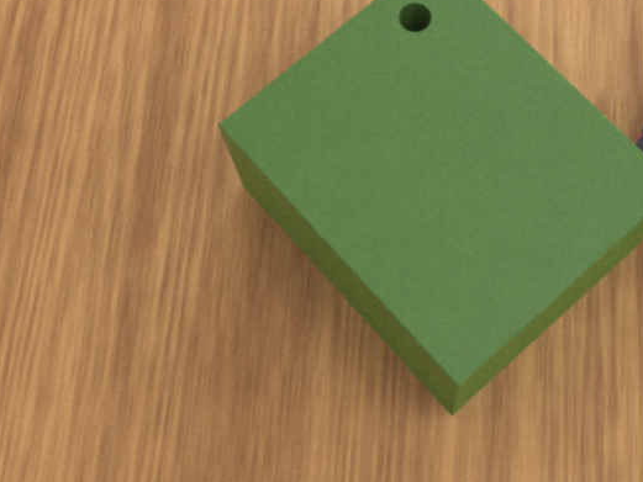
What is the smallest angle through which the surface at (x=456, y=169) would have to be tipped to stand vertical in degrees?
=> 90
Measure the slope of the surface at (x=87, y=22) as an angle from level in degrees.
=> 0
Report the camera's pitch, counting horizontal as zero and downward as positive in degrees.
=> 73
